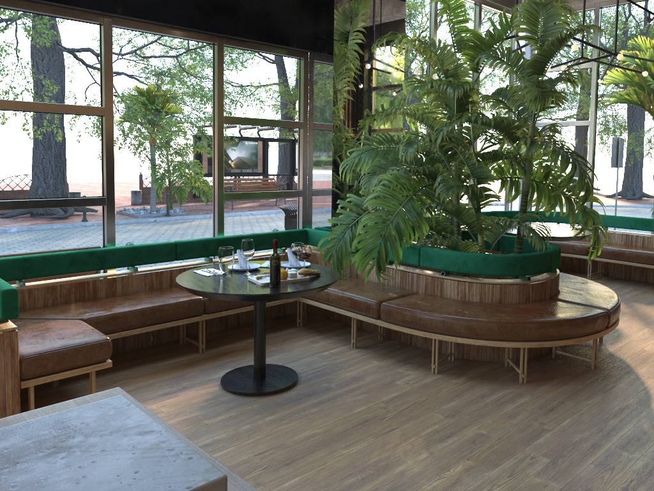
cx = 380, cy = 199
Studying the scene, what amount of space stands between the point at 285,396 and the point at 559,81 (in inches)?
128

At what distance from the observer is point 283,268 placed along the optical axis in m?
4.05

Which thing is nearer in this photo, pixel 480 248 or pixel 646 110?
pixel 480 248

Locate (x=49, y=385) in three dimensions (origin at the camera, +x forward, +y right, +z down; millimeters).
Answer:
(3837, -2242, 1251)

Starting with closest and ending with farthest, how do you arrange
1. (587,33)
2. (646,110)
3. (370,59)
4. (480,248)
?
1. (480,248)
2. (370,59)
3. (646,110)
4. (587,33)

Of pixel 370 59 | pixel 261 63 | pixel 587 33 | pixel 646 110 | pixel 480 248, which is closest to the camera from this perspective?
pixel 480 248

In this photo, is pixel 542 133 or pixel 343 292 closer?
pixel 343 292

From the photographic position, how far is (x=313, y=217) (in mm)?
5824

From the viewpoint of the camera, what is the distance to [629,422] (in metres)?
3.44

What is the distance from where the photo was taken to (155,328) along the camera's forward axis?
416 centimetres

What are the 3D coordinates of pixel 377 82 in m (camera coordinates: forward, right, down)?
(5.97, -0.04, -1.23)

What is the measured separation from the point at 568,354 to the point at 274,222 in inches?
118

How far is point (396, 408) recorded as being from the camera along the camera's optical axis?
3.58 meters

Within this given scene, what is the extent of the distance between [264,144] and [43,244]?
2092 millimetres

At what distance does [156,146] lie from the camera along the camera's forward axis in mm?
4764

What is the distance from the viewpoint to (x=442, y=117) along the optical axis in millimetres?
5281

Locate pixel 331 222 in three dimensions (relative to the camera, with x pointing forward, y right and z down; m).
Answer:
(5.26, -0.46, 0.20)

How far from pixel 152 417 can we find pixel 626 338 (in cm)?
484

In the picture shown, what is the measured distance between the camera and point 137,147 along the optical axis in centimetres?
465

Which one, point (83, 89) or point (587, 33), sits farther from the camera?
point (587, 33)

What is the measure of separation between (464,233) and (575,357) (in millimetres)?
1723

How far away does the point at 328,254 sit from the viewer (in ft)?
17.1

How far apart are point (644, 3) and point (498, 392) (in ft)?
19.8
